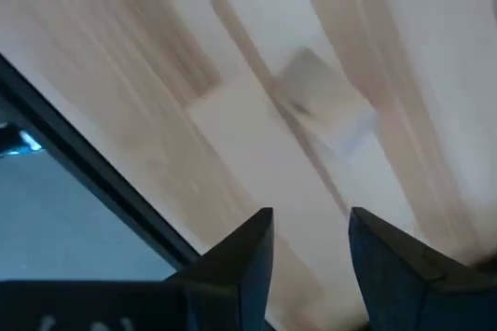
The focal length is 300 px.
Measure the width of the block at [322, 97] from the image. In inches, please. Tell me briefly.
Roughly 1.4 inches.
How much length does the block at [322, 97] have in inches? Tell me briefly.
around 2.5 inches
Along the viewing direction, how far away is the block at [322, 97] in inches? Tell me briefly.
It's about 6.9 inches away.
